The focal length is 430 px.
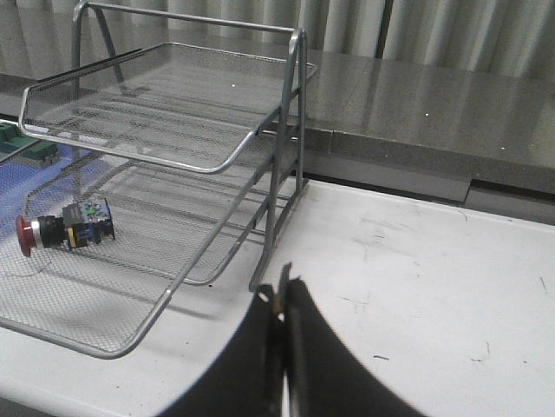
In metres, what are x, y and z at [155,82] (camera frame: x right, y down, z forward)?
(-0.172, -0.166, 0.617)

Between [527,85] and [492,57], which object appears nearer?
[527,85]

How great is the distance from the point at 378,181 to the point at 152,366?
0.461 meters

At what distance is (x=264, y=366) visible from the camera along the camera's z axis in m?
0.074

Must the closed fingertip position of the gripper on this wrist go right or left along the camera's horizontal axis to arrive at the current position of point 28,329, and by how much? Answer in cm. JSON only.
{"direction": "left", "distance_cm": 18.3}

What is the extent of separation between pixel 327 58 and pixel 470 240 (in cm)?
71.3

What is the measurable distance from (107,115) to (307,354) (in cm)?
48.7

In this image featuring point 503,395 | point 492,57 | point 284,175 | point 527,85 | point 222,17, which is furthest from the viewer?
point 222,17

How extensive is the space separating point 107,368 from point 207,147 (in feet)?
0.753

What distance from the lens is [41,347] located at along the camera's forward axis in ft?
1.333

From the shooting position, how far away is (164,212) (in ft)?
1.985

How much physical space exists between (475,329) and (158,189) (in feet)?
1.535

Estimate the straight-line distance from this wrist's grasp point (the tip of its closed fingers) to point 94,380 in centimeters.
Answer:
33.5

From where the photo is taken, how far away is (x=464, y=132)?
28.56 inches

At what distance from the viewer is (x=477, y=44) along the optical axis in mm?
1162

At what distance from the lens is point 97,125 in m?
0.477

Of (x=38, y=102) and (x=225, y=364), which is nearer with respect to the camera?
(x=225, y=364)

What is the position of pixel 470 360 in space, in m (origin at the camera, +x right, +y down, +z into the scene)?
(0.195, 0.161, 0.429)

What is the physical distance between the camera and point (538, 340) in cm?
45.8

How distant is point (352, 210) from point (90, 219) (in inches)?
15.48

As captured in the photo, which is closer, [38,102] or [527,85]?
[38,102]

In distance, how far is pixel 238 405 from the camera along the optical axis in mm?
63

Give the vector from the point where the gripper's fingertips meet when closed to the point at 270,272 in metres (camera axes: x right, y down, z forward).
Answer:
(-0.008, 0.058, 0.407)

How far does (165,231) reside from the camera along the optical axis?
571mm

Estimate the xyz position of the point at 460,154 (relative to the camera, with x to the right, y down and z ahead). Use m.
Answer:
(0.280, -0.066, 0.646)

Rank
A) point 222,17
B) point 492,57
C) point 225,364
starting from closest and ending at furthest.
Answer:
point 225,364, point 492,57, point 222,17

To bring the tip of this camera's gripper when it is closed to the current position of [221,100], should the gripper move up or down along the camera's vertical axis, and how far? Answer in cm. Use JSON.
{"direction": "up", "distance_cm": 16.4}
